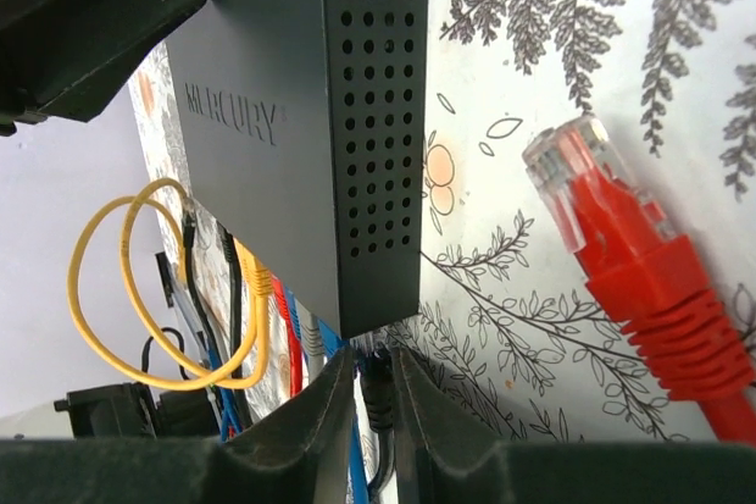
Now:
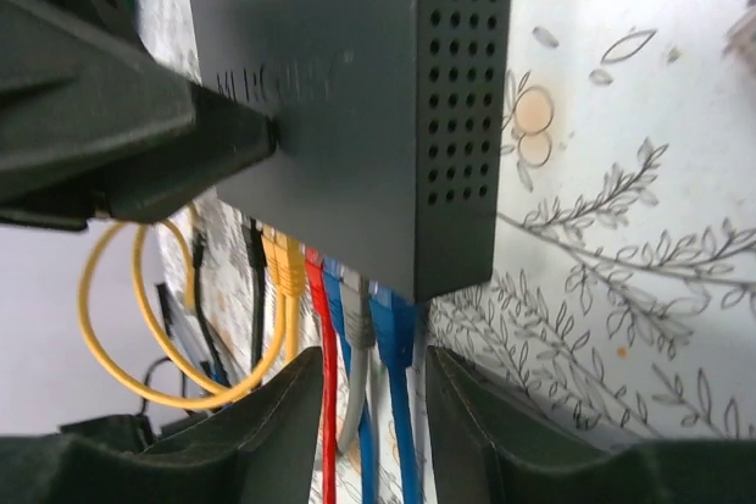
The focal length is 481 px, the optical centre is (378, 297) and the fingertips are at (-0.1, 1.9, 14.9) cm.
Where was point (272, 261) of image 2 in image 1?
[242, 261]
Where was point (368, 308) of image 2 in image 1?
[317, 324]
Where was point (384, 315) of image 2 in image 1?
[329, 333]
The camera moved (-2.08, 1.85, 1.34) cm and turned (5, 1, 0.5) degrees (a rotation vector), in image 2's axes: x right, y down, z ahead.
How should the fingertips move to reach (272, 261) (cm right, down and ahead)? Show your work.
In image 1: (242, 261)
Lens distortion: small
Without the rotation = (242, 261) rotated by (-5, -1, -0.5) degrees = (233, 304)
Parallax in y = 304 − 261 = 43 px
Pixels from centre = 304 − 297 = 7 px
Depth = (focal length × move down − pixels from centre × move ahead) ÷ parallax = (481 × 1.85 − 7 × 1.34) ÷ 43 = (889.85 − 9.38) ÷ 43 = 880.47 ÷ 43 = 20.5 cm
Right of the camera = (x − centre x) × depth ÷ focal length = (272 − 378) × 20.5 ÷ 481 = -4.5 cm
Down from the camera = (y − centre y) × depth ÷ focal length = (261 − 297) × 20.5 ÷ 481 = -1.5 cm
From the fingertips = (right, down, depth) − fingertips = (-4.5, -1.5, 20.5) − (-0.1, 1.9, 14.9) = (-4.4, -3.4, 5.6) cm
Between the fingers? no
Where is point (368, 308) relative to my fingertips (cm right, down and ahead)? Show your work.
In image 1: (317, 324)
Lens distortion: small
Without the rotation = (317, 324) rotated by (-5, -1, -0.5) degrees = (308, 367)
Parallax in x = 308 − 368 = -60 px
Pixels from centre = 308 − 378 = -70 px
Depth = (focal length × move right − pixels from centre × move ahead) ÷ parallax = (481 × (-2.08) − (-70) × 1.34) ÷ (-60) = (-1000.48 − (-93.8)) ÷ (-60) = -906.68 ÷ (-60) = 15.1 cm
Right of the camera = (x − centre x) × depth ÷ focal length = (368 − 378) × 15.1 ÷ 481 = -0.3 cm
Down from the camera = (y − centre y) × depth ÷ focal length = (308 − 297) × 15.1 ÷ 481 = 0.3 cm
From the fingertips = (right, down, depth) − fingertips = (-0.3, 0.3, 15.1) − (-0.1, 1.9, 14.9) = (-0.2, -1.6, 0.2) cm
Between the fingers? maybe
